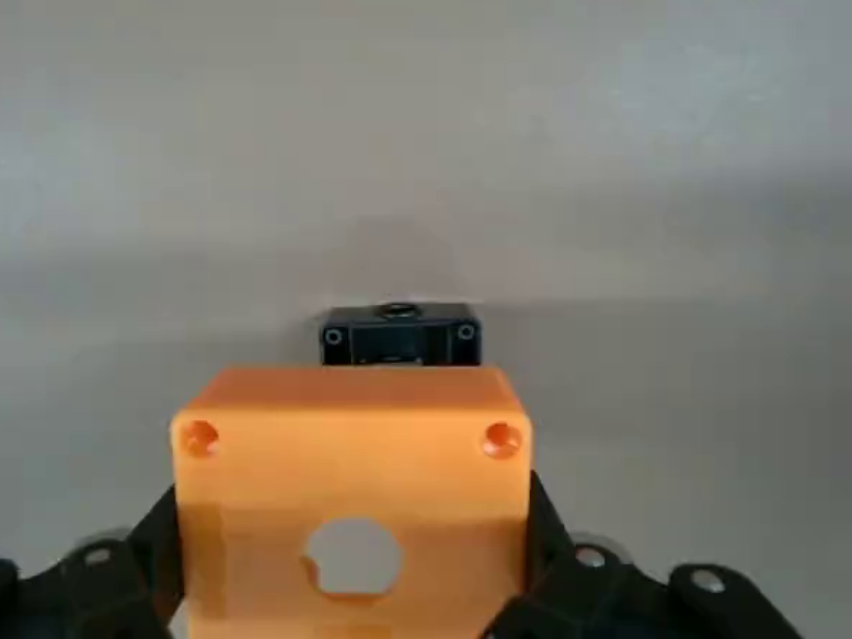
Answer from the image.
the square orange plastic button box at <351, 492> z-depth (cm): 12
